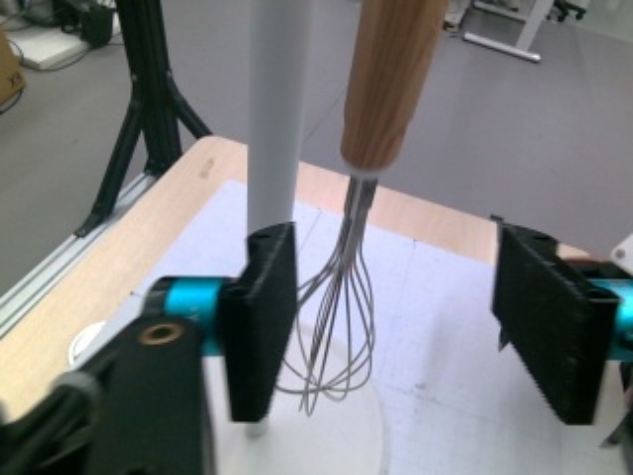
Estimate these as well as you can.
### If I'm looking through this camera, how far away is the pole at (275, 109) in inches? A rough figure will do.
6 inches

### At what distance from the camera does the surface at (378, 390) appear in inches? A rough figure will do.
15 inches

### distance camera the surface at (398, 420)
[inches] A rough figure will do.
15 inches

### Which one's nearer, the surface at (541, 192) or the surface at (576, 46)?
the surface at (541, 192)

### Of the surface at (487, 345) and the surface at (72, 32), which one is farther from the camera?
the surface at (72, 32)

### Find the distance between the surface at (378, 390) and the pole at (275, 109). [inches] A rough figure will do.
12 inches

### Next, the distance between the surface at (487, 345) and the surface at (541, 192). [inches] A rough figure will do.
55 inches

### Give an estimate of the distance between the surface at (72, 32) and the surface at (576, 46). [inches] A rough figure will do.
116 inches

